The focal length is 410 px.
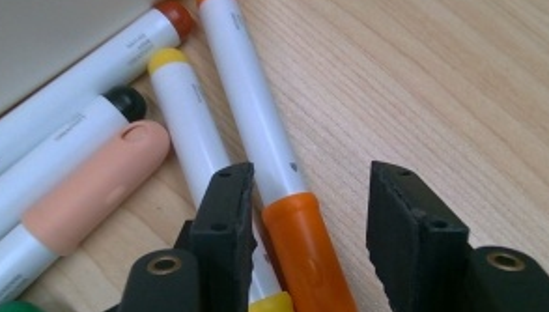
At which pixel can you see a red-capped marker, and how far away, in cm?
(49, 109), 12.8 cm

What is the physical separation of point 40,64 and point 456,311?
0.427 ft

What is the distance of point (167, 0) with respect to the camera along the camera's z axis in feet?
0.487

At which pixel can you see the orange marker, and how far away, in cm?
(275, 195), 12.0 cm

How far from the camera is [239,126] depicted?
0.434 feet

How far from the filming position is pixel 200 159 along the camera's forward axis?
0.403ft

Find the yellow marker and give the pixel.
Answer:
(204, 185)

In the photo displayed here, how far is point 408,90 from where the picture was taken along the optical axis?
0.152 metres

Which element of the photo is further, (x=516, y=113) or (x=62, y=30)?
(x=516, y=113)

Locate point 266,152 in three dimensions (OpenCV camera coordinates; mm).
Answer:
(-3, -1, 126)

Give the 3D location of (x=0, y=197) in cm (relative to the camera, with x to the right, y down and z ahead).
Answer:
(-7.9, 1.2, 11.6)

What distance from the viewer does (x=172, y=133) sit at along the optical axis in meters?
0.128

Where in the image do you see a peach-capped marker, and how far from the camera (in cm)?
[68,202], 11.5 cm

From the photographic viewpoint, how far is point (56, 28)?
122 millimetres

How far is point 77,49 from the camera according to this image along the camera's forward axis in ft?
0.436

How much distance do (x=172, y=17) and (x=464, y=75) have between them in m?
0.110

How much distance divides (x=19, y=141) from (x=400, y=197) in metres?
0.112

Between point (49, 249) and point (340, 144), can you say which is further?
point (340, 144)

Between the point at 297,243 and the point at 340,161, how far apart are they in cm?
3.8

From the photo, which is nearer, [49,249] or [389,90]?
[49,249]

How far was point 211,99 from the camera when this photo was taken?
0.147 m
